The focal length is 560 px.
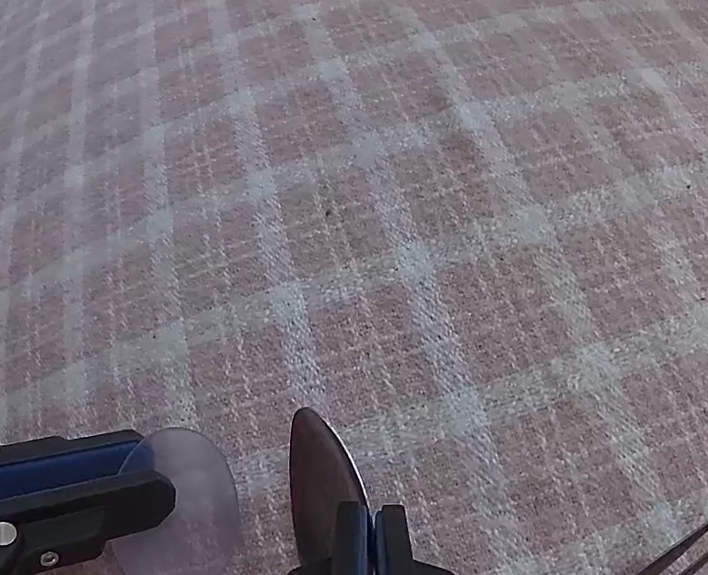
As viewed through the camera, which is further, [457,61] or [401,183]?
[457,61]

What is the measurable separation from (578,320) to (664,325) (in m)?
0.027

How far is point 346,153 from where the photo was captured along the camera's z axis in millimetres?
192

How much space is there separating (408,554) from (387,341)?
0.072 metres

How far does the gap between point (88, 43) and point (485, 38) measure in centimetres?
21.8

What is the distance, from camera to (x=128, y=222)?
0.653 feet

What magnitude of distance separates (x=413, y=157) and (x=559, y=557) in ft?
0.432

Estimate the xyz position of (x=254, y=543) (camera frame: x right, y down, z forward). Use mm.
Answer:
(-27, 68, 137)

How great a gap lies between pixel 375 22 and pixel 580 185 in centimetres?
11.9

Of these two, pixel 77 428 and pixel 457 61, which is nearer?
pixel 77 428

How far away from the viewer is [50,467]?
122mm

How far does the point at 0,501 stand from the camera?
10.5cm

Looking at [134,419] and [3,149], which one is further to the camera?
[3,149]

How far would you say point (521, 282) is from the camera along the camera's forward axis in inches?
6.19

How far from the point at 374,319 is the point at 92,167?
14.7 cm

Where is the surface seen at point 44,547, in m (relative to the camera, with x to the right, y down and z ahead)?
(-0.070, 0.056, 0.101)

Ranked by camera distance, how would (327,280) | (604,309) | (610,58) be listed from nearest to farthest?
(604,309) < (327,280) < (610,58)

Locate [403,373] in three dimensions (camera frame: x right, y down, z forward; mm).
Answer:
(14, 24, 151)

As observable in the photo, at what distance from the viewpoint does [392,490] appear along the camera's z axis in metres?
0.137

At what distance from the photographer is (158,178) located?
20.6 centimetres

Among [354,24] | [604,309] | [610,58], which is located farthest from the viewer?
[354,24]

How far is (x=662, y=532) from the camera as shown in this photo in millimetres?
117

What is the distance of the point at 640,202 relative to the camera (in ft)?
0.533
